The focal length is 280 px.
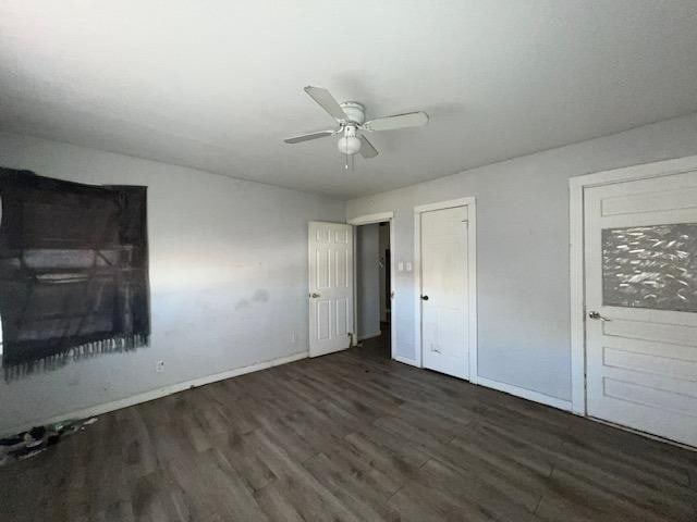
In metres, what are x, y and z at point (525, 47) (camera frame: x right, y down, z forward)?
(0.86, -1.04, 1.36)

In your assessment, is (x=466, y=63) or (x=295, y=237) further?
(x=295, y=237)

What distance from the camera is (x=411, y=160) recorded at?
9.30 ft

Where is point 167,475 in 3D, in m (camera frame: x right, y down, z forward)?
(-1.18, 1.40, 1.81)

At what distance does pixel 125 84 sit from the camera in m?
1.63

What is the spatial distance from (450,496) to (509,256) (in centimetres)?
216

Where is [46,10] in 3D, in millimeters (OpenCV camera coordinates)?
(-1264, -1050, 1169)

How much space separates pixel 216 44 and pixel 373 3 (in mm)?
767

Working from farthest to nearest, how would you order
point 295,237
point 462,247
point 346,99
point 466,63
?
1. point 295,237
2. point 462,247
3. point 346,99
4. point 466,63

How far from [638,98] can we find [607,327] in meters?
1.71

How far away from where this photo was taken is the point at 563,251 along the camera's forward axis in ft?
8.25

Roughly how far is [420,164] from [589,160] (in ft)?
4.67

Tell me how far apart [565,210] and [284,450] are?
10.1 ft

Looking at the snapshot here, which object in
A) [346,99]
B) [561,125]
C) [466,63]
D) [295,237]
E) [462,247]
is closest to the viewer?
[466,63]

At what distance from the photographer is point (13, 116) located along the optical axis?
1991mm

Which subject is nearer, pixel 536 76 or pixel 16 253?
pixel 536 76

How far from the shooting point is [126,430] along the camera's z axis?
2.33 m

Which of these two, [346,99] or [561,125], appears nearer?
[346,99]

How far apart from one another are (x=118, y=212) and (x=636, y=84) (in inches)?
159

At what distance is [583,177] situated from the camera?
7.88 feet

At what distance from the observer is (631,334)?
222 centimetres

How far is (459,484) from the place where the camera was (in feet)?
5.60

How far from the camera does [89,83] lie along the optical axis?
5.32ft
